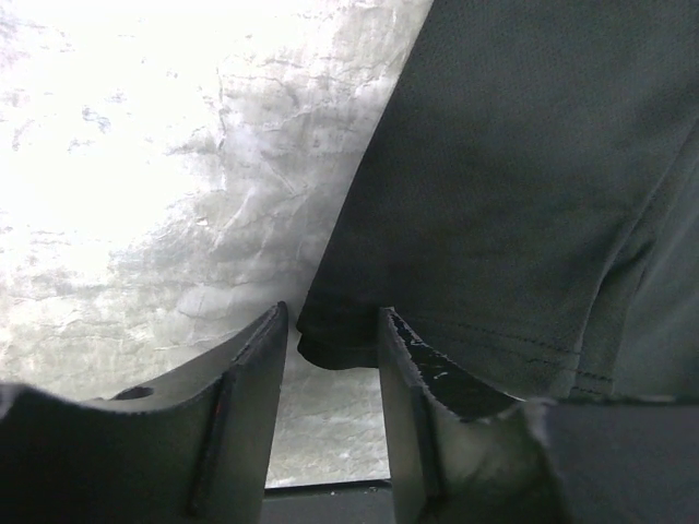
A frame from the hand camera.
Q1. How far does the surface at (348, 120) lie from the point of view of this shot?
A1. I'd say 13.2 centimeters.

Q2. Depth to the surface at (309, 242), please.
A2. The camera is 14.4 centimeters from the surface at (309, 242).

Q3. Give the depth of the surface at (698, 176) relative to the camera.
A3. About 16.8 centimeters.

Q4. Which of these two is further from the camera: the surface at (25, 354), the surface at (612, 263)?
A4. The surface at (612, 263) is further away.

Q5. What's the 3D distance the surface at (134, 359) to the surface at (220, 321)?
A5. Roughly 3.2 centimeters.

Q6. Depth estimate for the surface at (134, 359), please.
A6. Roughly 14.6 centimeters.

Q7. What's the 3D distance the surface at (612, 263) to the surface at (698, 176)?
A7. That's roughly 4.8 centimeters.

